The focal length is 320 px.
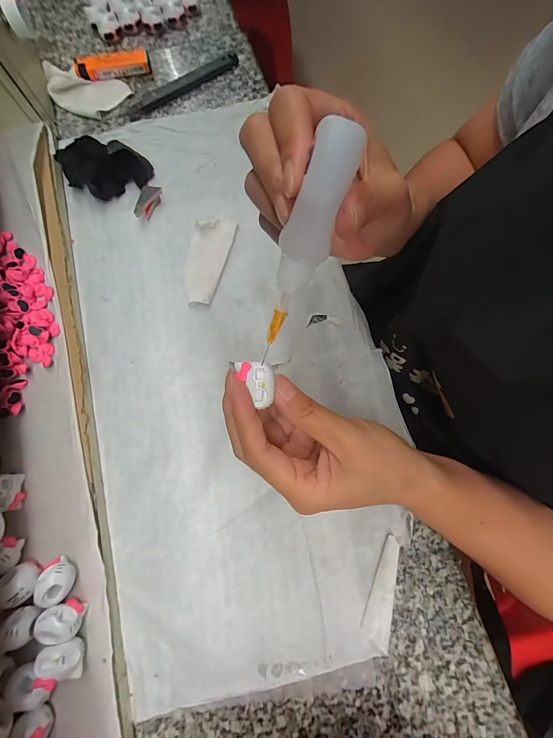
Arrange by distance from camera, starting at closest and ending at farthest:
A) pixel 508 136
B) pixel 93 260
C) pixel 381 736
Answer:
pixel 381 736 < pixel 508 136 < pixel 93 260

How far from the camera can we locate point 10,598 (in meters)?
0.196

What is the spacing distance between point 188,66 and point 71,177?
0.192 m

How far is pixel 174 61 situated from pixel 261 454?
46.0cm

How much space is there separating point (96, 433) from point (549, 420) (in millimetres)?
299

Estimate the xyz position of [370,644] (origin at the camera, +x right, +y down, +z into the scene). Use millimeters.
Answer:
(64, 189, 217)

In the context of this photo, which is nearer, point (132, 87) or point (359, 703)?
point (359, 703)

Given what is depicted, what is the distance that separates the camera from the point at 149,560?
9.16 inches

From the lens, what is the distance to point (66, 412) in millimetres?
247

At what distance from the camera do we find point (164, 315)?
282 mm

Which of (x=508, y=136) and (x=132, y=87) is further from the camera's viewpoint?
(x=132, y=87)

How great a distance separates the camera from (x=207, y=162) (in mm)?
325

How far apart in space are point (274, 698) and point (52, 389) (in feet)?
0.895

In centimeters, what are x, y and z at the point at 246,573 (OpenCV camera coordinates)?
(-2.2, 14.8, 23.0)

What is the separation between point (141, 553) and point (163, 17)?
0.562m

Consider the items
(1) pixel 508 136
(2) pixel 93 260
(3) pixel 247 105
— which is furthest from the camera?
(3) pixel 247 105

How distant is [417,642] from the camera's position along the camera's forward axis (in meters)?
0.223

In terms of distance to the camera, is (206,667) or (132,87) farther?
(132,87)

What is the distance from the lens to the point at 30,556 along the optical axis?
21.8 cm

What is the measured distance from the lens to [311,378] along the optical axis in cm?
26.7

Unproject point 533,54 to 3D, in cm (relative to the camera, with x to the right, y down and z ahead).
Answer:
(17.1, -21.0, 21.2)

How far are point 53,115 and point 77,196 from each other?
11.1cm

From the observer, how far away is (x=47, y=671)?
18.7 cm
